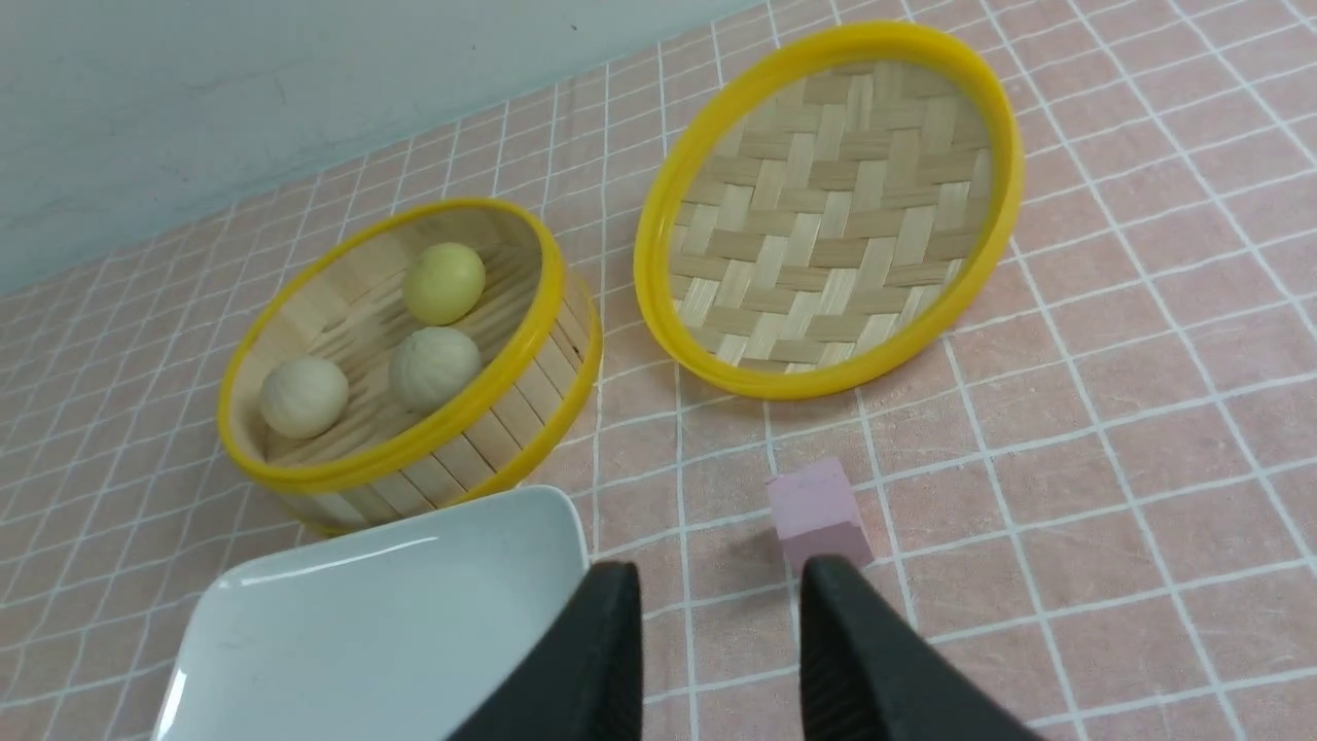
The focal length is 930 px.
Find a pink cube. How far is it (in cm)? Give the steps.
Location: (811, 495)
Endpoints: (778, 533), (858, 508)
Size in the image = sqrt((858 - 778)^2 + (533 - 508)^2) = 84 px
True size ≈ 3.5 cm
Depth = focal length * true size / size in the image = 930 * 3.5 / 84 = 38.8 cm
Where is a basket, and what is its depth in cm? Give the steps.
Location: (395, 464)
Endpoints: (257, 481), (566, 270)
Size in the image = sqrt((566 - 257)^2 + (481 - 270)^2) = 374 px
True size ≈ 20.2 cm
Depth = focal length * true size / size in the image = 930 * 20.2 / 374 = 50.2 cm
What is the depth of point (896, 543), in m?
0.408
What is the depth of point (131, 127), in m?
0.849
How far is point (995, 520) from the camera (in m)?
0.397
